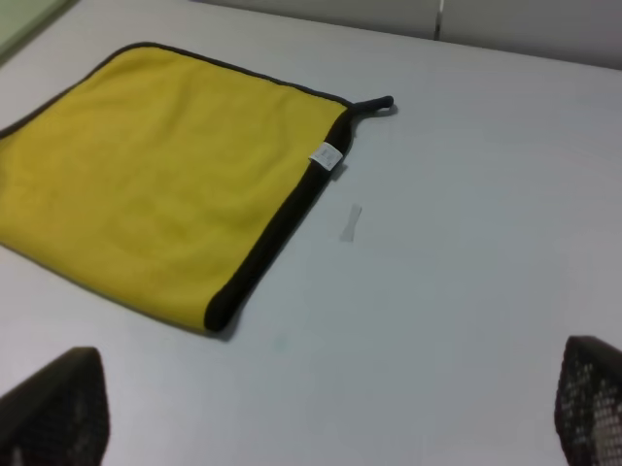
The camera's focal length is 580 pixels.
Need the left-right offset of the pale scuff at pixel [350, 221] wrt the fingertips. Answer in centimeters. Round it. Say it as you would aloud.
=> right by three centimetres
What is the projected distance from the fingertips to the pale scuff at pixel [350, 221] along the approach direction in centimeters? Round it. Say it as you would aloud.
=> thirty-five centimetres
